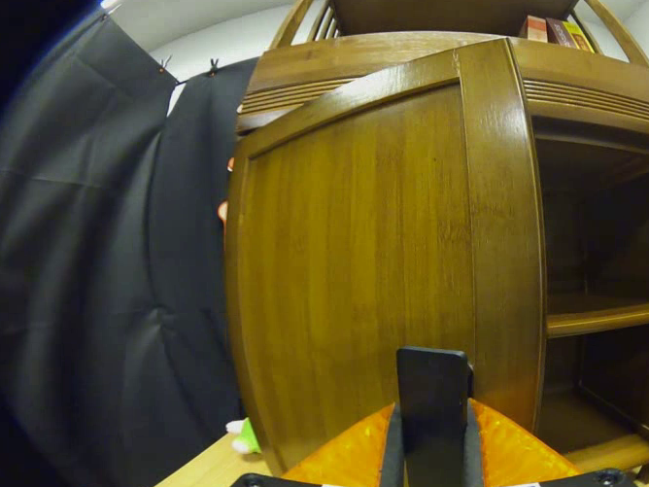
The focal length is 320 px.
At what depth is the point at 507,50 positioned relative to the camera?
12.4cm

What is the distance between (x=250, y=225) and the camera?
28.0 centimetres

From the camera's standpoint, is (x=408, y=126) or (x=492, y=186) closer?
(x=492, y=186)

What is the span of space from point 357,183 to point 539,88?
0.253m

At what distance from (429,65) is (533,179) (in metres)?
0.110

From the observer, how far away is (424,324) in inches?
5.96

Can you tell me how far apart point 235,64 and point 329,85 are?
103.1cm

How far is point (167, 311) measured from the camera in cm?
87.1

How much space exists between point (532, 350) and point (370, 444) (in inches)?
3.44

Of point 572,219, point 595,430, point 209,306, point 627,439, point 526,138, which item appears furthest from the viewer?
point 209,306

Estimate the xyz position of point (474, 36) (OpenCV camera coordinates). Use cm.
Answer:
(15.0, -29.5, 26.8)

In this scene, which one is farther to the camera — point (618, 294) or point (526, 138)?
point (618, 294)

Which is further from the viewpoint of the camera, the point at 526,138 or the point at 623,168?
the point at 623,168

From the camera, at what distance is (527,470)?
5.4cm

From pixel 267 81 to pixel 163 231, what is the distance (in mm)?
742

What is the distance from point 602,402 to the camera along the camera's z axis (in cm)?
34.6

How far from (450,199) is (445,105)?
65mm

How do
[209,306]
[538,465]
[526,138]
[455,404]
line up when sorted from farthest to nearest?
[209,306] → [526,138] → [455,404] → [538,465]

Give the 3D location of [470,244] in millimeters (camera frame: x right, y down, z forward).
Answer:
(71, 0, 139)

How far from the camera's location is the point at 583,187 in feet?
1.394

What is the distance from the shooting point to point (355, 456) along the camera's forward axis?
0.084 metres

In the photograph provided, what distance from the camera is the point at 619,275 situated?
358mm

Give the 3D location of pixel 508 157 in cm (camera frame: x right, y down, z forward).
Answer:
(8.5, -4.9, 12.5)
